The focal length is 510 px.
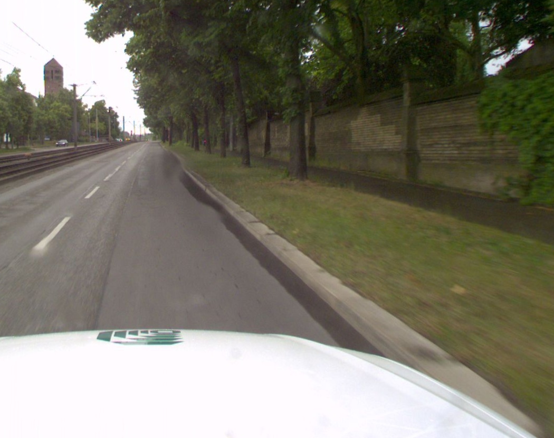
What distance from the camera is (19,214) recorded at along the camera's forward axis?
9.32 m

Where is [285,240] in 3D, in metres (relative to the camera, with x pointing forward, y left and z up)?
(7.28, -0.04, -0.27)

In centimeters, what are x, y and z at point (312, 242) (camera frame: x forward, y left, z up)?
(687, -36, -27)

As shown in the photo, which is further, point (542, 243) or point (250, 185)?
point (250, 185)

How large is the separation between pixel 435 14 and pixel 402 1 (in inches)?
102

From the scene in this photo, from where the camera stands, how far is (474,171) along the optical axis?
1315 centimetres

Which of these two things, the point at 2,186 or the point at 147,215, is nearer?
the point at 147,215

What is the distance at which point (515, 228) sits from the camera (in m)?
8.18

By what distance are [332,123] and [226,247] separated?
15431 mm

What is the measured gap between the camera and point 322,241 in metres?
6.85

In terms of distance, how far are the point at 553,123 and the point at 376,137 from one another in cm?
767

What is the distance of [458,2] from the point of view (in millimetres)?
16017

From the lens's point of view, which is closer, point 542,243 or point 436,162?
point 542,243

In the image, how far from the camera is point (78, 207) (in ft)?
33.9

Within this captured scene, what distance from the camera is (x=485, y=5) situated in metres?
13.5

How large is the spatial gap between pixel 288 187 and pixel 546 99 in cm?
528

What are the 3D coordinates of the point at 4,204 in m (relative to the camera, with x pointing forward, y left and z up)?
(10.51, 6.07, 0.20)

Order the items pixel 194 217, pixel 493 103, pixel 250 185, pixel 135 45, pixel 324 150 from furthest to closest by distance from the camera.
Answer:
1. pixel 135 45
2. pixel 324 150
3. pixel 250 185
4. pixel 493 103
5. pixel 194 217

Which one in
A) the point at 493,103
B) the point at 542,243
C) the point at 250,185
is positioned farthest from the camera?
the point at 250,185

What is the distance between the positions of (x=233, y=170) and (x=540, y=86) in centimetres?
1124

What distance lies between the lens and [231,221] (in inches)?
367

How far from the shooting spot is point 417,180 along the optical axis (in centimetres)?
1537

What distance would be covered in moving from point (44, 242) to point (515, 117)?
9.19m
